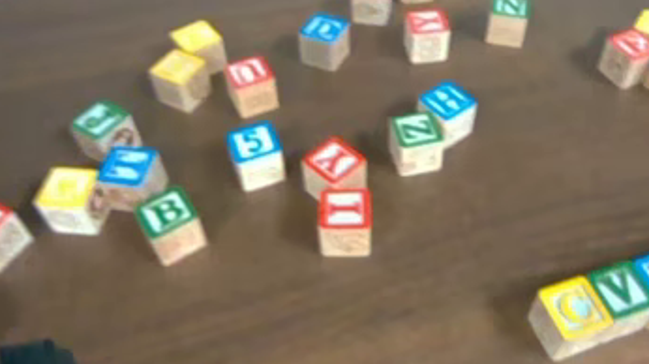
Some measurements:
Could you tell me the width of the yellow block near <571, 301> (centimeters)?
around 2.7 centimetres
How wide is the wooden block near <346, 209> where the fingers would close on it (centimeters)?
around 3.0 centimetres
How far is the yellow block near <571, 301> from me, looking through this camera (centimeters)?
around 33.0 centimetres
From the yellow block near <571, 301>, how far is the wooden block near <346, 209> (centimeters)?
around 13.8 centimetres
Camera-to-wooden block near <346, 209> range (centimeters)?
around 37.0 centimetres
